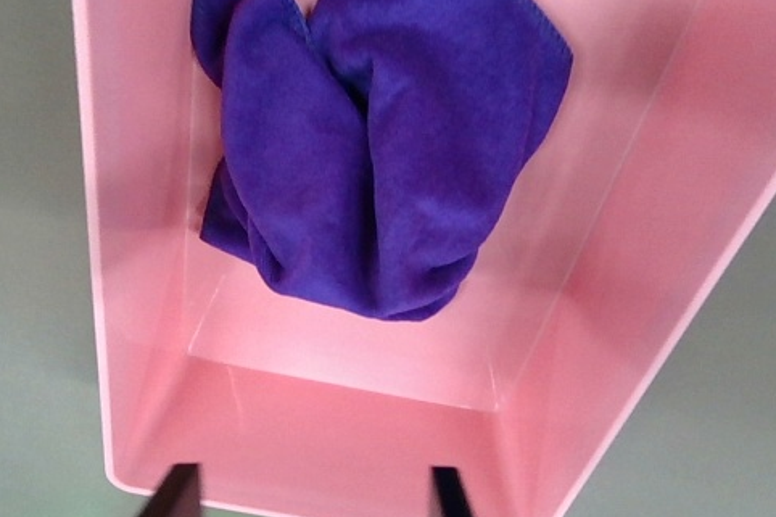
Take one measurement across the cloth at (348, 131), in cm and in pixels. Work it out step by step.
Physical span ≈ 18.2 cm
Edges: (215, 172), (571, 63)
Span in the image = √((571 − 215)² + (172 − 63)²) = 372 px
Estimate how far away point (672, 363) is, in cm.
39.2
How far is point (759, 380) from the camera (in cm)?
39.4
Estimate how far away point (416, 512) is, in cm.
35.5
